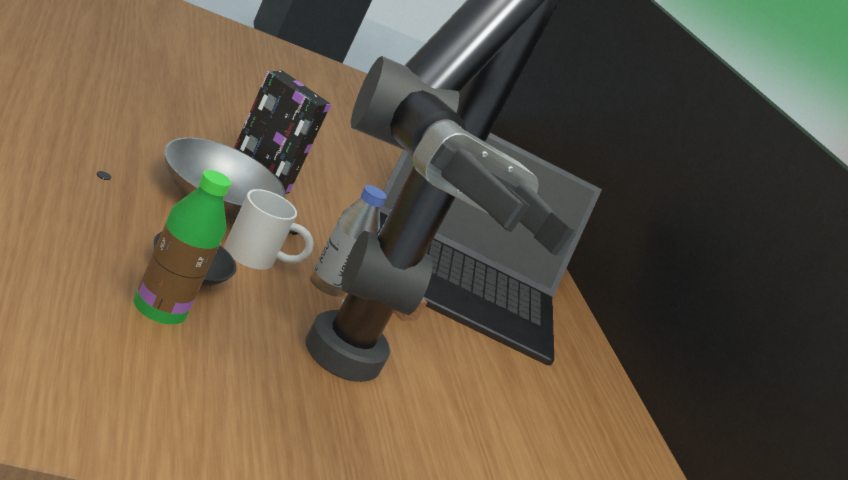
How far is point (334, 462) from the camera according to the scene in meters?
1.086

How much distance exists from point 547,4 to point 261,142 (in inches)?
23.48

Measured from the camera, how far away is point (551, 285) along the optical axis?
65.82 inches

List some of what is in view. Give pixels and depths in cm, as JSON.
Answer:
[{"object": "bowl", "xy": [223, 161], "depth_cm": 150.5}, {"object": "box", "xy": [282, 126], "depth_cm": 151.6}]

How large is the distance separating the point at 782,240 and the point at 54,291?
0.881 m

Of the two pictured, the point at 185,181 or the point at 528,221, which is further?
the point at 185,181

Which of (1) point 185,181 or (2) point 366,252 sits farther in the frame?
(1) point 185,181

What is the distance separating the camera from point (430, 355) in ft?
4.469

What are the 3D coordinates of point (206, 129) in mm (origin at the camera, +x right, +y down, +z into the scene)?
(-331, -168, 1636)

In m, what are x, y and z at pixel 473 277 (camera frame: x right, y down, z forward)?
(0.074, 0.056, 1.596)

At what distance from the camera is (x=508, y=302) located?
1575 mm

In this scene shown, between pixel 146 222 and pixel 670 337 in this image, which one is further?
pixel 670 337

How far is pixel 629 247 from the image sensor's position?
168.0cm

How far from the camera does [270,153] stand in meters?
1.533

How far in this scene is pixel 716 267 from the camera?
1.473 m

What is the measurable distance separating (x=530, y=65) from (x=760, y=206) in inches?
34.56

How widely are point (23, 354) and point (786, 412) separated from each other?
854 millimetres

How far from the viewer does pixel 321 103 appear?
4.921 feet
